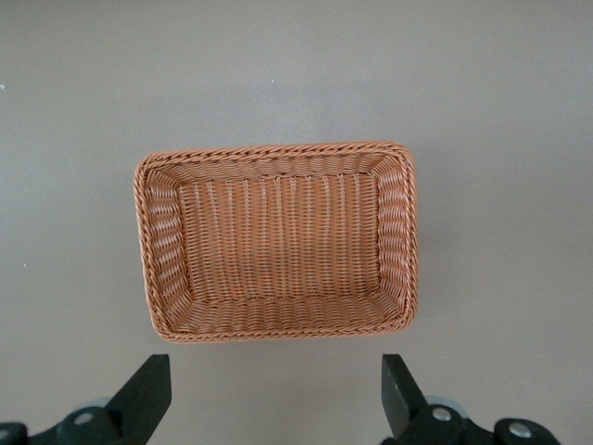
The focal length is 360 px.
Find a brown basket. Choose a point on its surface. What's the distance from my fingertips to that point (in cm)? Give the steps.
Where the fingertips would meet: at (276, 362), depth ≈ 16.4 cm
Brown basket: at (398, 233), depth ≈ 46.0 cm
Ahead = object depth - fingertip depth = 46.0 - 16.4 = 29.6 cm
Right of the fingertips ≈ 13.8 cm
Down from the fingertips ≈ -5.4 cm
Total distance = sqrt(ahead^2 + right^2 + down^2) = sqrt(29.6^2 + 13.8^2 + (-5.4)^2) = 33.1 cm
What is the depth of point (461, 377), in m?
0.535
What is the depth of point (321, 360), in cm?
52.9
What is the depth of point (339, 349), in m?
0.527
